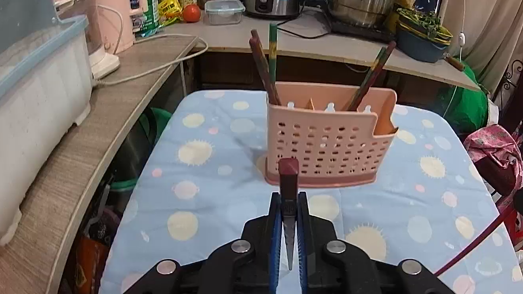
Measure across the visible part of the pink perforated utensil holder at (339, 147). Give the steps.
Physical size ≈ 15.9 cm
Opposite edges: (330, 187), (333, 84)
Size in pixels = √((333 − 330)² + (187 − 84)²) = 103 px
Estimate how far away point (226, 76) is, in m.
0.869
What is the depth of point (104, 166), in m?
0.288
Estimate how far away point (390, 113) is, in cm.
35.0
